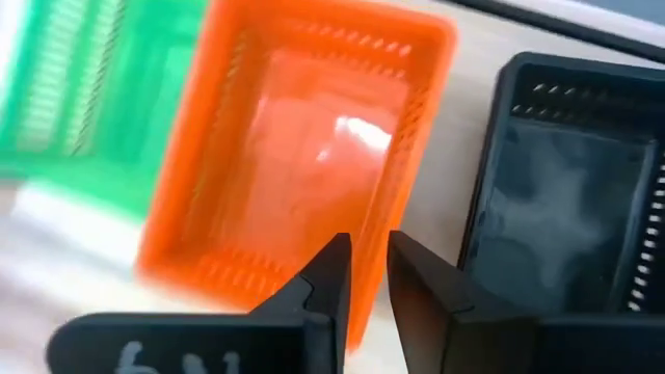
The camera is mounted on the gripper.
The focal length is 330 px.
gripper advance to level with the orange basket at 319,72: 15.7 cm
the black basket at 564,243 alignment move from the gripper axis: right by 14.3 cm, then down by 5.7 cm
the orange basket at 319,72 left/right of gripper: left
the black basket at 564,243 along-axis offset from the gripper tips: 10.0 cm
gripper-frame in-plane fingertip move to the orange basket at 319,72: left by 2.3 cm, then up by 5.0 cm
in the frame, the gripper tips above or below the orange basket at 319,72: below
